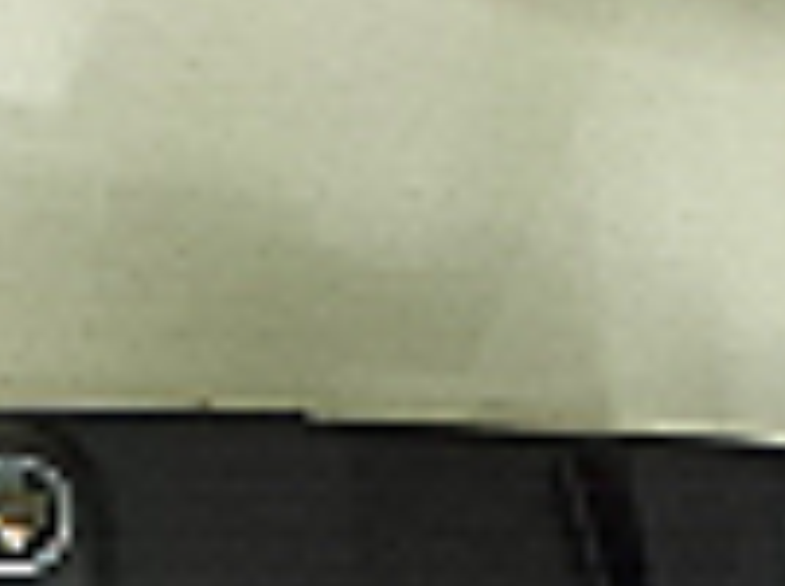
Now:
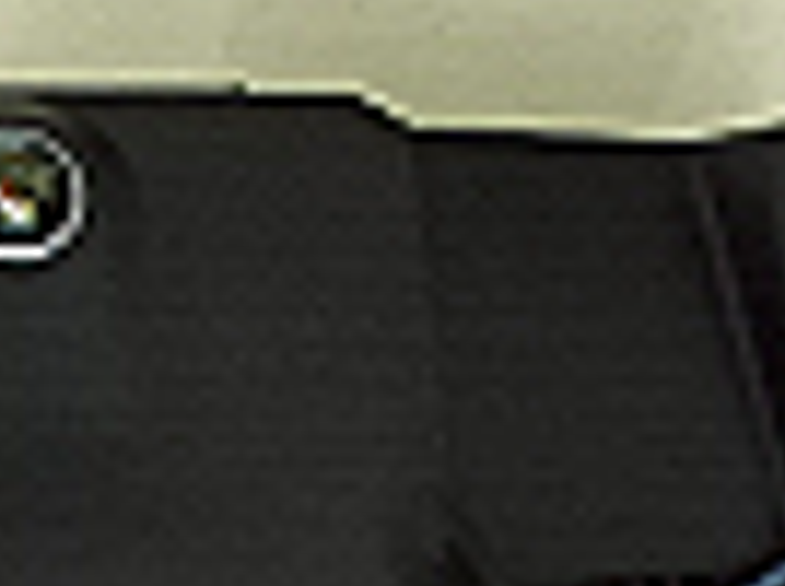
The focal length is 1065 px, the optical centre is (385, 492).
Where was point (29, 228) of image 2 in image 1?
[18, 545]
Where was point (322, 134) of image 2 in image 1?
[274, 449]
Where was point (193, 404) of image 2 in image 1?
out of view
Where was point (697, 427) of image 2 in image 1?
out of view
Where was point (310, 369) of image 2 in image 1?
out of view
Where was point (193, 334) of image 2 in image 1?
out of view
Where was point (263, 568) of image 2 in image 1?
out of view
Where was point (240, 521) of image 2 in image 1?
out of view
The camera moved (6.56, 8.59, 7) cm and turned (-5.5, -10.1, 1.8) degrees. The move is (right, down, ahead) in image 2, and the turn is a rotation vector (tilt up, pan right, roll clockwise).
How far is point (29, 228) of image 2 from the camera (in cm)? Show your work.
Match in image 1: (18, 545)
Lens distortion: small
Without the rotation = (18, 545) rotated by (5.5, 10.1, -1.8) degrees = (218, 451)
Parallax in y = 451 − 228 = 223 px
Pixels from centre = 451 − 492 = -41 px
Depth = (focal length × move down − pixels from centre × move ahead) ÷ parallax = (1065 × 8.59 − (-41) × 7) ÷ 223 = (9148.35 − (-287)) ÷ 223 = 9435.35 ÷ 223 = 42.3 cm
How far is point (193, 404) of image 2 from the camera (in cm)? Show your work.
Match in image 1: out of view, so can't triangulate
Estimated depth ≈ 42.8 cm
